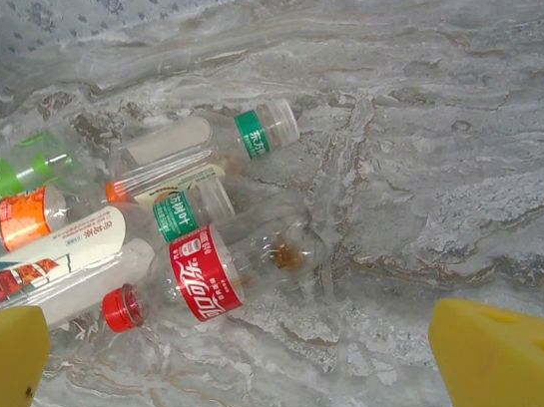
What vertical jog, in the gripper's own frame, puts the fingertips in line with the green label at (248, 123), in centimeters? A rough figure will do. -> down 3
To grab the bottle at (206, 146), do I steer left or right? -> left
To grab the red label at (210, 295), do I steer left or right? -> left
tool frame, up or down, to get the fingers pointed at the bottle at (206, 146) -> down
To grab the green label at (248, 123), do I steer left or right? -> right
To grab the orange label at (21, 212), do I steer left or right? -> left
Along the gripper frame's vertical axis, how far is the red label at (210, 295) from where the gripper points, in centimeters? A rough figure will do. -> down 11
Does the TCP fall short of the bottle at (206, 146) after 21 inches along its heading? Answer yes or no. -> no
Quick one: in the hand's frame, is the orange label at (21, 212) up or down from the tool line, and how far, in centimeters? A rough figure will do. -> down 10
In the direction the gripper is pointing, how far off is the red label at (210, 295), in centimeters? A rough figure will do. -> 12
